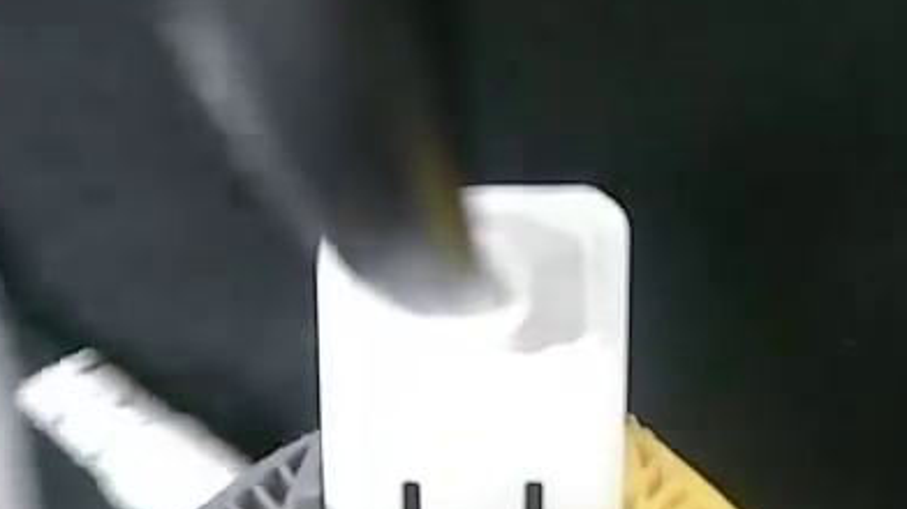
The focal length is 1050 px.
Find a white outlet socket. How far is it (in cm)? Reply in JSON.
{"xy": [475, 459], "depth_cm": 10.9}
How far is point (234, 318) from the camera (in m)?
0.15
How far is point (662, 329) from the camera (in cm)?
14.9
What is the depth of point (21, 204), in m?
0.15
